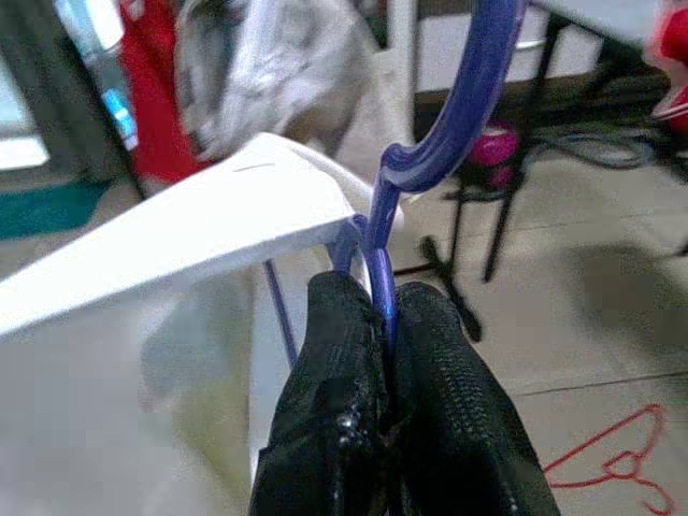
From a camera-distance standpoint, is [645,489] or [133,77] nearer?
[133,77]

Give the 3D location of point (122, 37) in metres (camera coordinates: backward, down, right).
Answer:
(-0.587, -0.291, -0.298)

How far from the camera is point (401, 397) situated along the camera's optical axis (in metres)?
0.066

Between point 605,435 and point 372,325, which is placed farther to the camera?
point 605,435

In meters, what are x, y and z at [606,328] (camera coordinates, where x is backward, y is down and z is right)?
(-0.997, 0.178, 0.613)

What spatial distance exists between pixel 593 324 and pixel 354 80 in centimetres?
79.3

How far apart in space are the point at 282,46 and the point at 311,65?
0.051m

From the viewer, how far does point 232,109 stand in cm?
67.0

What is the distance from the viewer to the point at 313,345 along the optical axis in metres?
0.068

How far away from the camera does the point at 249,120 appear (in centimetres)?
68.3

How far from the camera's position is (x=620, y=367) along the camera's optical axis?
926 mm

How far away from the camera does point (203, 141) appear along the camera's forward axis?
0.739 metres

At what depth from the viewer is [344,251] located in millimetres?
108

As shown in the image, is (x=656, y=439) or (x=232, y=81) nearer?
(x=232, y=81)

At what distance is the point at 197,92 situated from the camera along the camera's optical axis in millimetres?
730

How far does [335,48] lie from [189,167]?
280mm

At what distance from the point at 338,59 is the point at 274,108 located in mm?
121
